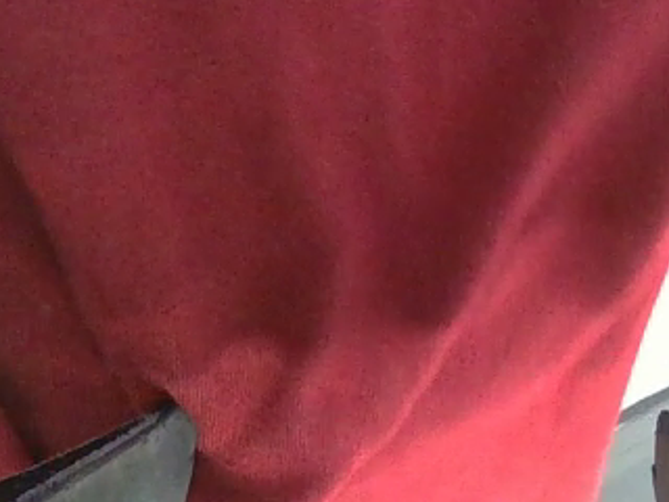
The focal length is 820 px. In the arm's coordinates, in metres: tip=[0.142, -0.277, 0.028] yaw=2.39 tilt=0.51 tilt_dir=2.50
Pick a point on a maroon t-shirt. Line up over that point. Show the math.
Maroon t-shirt: pixel (300, 128)
Going straight down, the gripper lands at: (393, 388)
Error right in the picture: about -0.007 m
Error up in the picture: about 0.053 m
Picture right, in the arm's axes = (cos(yaw), sin(yaw)) = (cos(2.39), sin(2.39)) = (-0.731, 0.683)
Picture up, in the arm's axes = (-sin(yaw), cos(yaw)) = (-0.683, -0.731)
Move = error right * picture right + error up * picture up = -0.007 * (-0.731, 0.683) + 0.053 * (-0.683, -0.731) = (-0.031, -0.044) m
Target = tip + move = (0.142, -0.277) + (-0.031, -0.044) = (0.111, -0.321) m
Length of the move = sqrt((-0.031)^2 + (-0.044)^2) = 0.054 m
Lined up before the move (within 0.02 m)? 0.054 >= 0.02, so no
